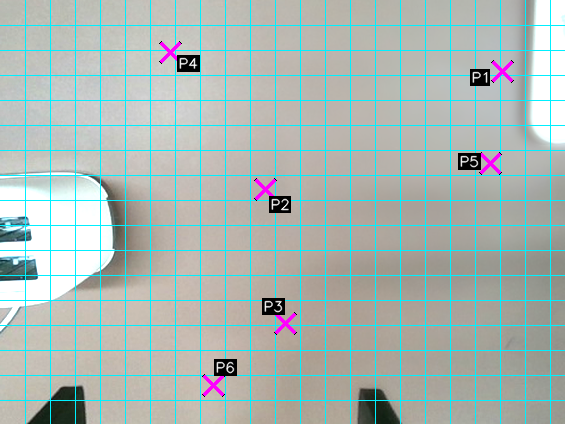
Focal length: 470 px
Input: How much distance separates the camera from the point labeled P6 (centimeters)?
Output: 65.2
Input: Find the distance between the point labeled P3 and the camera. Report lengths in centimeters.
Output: 64.1
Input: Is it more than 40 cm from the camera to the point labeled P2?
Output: yes
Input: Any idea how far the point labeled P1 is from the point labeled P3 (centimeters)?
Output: 42.5
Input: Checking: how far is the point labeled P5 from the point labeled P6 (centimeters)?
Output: 48.1
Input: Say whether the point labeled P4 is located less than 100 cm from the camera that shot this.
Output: yes
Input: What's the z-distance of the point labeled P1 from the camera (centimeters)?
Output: 60.1
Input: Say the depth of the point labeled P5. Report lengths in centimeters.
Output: 61.7
